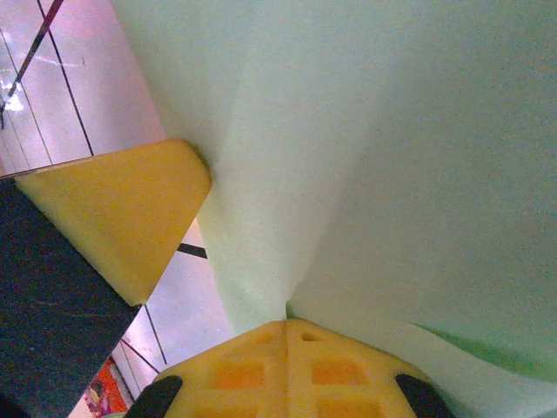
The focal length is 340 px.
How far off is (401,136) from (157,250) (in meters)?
0.056

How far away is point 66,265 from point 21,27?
187mm

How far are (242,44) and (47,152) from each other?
228mm

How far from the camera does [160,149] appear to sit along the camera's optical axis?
0.084 meters

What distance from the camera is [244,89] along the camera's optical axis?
0.248ft

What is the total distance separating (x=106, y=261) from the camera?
7.0cm

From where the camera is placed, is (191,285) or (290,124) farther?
(191,285)

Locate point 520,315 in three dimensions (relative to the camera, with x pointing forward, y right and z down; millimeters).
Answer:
(50, 36, 15)

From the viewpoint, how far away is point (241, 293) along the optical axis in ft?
0.352

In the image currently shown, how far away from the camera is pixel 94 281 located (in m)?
0.070

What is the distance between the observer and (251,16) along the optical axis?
67mm

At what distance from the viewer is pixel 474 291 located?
0.176 ft

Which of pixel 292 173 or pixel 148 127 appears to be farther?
pixel 148 127

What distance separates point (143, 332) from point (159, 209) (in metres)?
0.165

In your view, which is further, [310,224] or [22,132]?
[22,132]

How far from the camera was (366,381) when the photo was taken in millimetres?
64

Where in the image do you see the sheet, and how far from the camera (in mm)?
[392,131], 55 mm

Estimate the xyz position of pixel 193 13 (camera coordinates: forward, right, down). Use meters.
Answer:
(0.079, -0.020, -0.046)
